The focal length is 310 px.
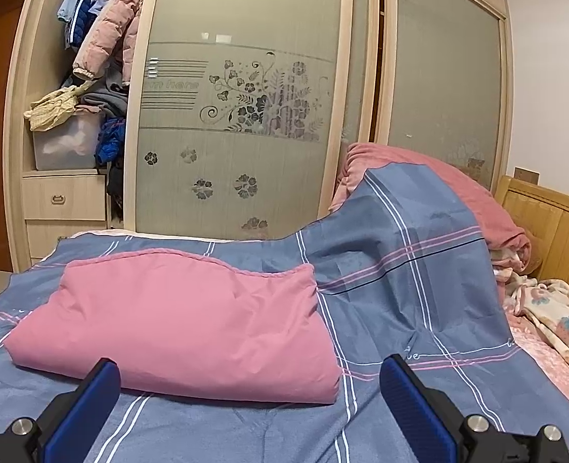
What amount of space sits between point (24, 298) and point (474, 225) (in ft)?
3.506

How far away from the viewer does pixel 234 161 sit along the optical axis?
1108 mm

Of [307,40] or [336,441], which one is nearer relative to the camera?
[336,441]

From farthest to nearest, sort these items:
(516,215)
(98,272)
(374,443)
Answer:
(516,215) → (98,272) → (374,443)

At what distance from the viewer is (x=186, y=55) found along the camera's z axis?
3.138ft

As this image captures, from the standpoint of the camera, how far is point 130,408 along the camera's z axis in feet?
1.044

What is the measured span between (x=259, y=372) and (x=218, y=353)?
0.058 meters

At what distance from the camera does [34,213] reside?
1019 mm

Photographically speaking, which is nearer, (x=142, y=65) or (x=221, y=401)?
(x=221, y=401)

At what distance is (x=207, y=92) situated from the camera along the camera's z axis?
101.4 centimetres

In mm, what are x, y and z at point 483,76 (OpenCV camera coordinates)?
(994, -792, 1168)

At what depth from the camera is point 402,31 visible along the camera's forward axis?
1054mm

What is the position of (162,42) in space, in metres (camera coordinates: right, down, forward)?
(-0.415, -0.705, 0.917)

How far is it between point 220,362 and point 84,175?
1.061 meters

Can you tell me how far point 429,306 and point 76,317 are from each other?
28.81 inches

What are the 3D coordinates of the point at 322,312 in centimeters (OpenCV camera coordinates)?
(8.7, 17.7, 67.3)

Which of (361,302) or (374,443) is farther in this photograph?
(361,302)

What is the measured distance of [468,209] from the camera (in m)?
0.711

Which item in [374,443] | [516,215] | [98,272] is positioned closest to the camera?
[374,443]

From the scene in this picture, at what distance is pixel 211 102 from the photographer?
102.7cm

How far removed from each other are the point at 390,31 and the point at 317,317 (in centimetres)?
119.8

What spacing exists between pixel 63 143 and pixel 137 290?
0.984m

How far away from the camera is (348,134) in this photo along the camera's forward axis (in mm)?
1181
